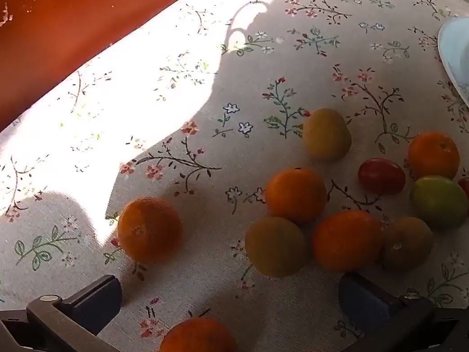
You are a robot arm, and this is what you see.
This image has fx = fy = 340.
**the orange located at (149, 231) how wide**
3.0 cm

